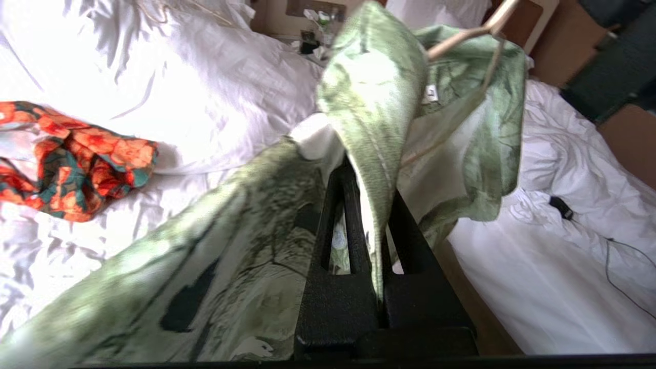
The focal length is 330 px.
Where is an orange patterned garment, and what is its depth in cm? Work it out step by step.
Location: (94, 163)
Edge pixels: (53, 215), (80, 121)
Size in the image = √((80 − 53)² + (215 − 121)²) = 98 px
Actual size ≈ 23.0 cm
Distance = focal length × actual size / size in the image = 330 × 23.0 / 98 = 77.4 cm
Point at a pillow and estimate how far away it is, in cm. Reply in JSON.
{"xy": [190, 83], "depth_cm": 83.3}
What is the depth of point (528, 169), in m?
1.196
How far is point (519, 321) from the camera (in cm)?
116.0
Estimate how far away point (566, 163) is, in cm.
118.9
